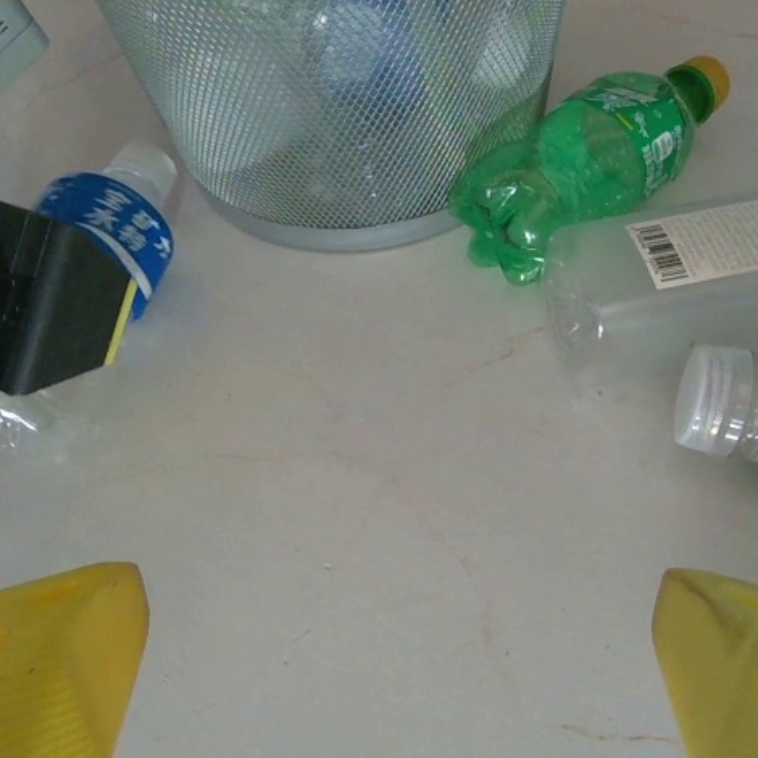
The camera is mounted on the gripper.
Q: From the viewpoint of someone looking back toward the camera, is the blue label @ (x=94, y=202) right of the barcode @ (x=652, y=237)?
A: Yes
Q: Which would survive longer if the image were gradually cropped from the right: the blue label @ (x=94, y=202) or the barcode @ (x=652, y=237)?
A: The blue label
